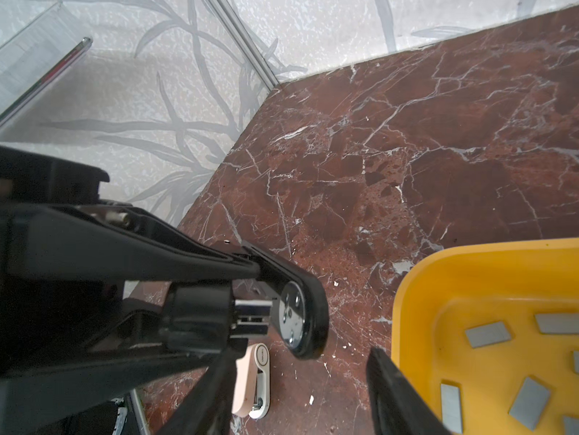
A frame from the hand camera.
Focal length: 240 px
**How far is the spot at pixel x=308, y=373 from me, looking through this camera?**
About 10.2 inches.

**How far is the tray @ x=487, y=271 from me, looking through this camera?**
About 7.0 inches.

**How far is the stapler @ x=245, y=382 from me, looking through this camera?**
About 10.0 inches.

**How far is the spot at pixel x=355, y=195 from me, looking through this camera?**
About 13.5 inches.

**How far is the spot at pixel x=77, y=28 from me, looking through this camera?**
About 16.9 inches.

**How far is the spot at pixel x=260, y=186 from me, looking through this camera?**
About 19.7 inches.

